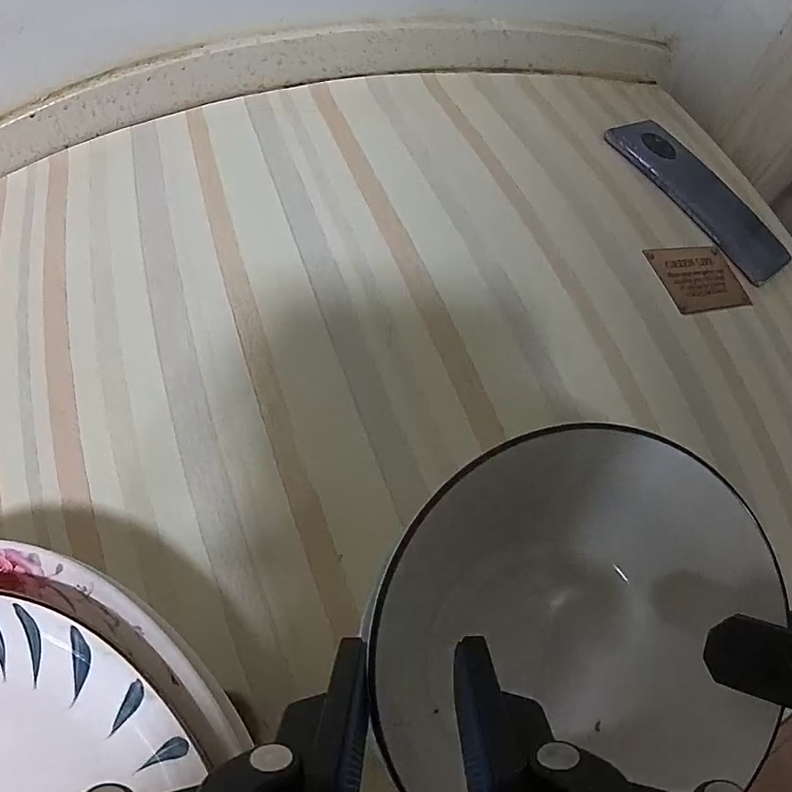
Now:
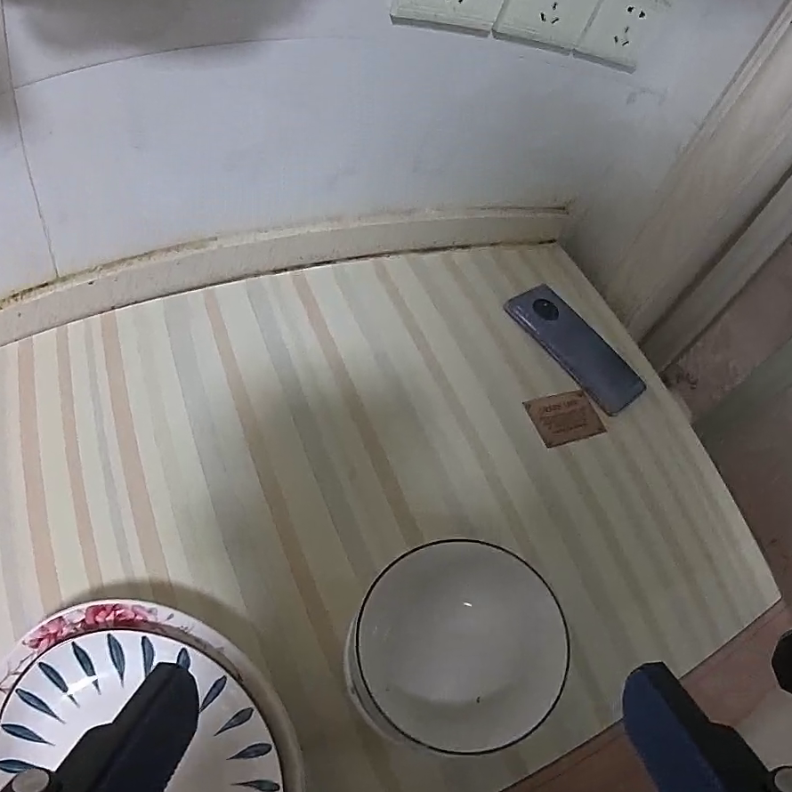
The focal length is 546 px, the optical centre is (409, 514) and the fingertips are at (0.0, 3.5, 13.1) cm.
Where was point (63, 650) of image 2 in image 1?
out of view
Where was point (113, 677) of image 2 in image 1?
out of view
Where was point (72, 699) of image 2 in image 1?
out of view
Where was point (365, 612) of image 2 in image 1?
[401, 566]
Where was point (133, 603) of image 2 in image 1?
[7, 548]
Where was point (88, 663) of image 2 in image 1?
out of view
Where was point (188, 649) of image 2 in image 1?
[80, 629]
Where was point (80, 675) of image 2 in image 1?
out of view
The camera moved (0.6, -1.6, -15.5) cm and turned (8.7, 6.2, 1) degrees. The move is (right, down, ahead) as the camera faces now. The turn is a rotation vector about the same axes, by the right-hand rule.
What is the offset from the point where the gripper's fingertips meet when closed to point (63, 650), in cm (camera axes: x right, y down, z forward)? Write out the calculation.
In image 1: out of view, so can't triangulate
Depth by eye: about 26.5 cm
Right of the camera: about -20.2 cm
Down from the camera: about 8.0 cm
Offset = (right, down, depth) - fingertips = (-20.2, 8.0, 26.5) - (0.0, 3.5, 13.1) = (-20.2, 4.5, 13.4) cm
Between the fingers? no
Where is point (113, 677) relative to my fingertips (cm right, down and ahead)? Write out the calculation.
In image 1: out of view, so can't triangulate
Depth by eye: about 28.2 cm
Right of the camera: about -17.8 cm
Down from the camera: about 9.8 cm
Offset = (right, down, depth) - fingertips = (-17.8, 9.8, 28.2) - (0.0, 3.5, 13.1) = (-17.8, 6.3, 15.1) cm
Between the fingers? no
